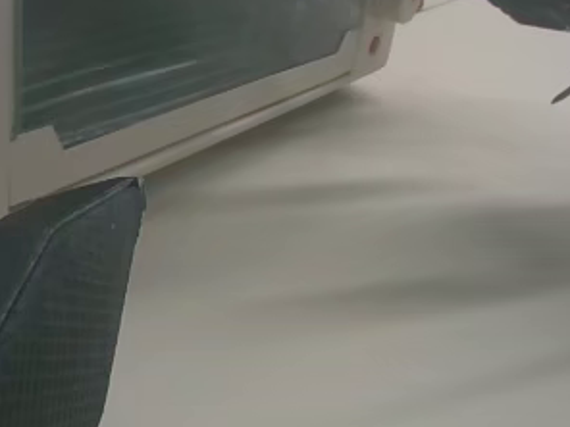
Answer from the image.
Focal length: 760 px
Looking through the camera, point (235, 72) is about 34.4 cm away.
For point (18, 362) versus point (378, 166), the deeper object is point (378, 166).
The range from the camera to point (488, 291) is 32.3 cm.
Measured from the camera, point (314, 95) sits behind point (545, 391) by 13.7 cm.
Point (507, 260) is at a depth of 34.4 cm.
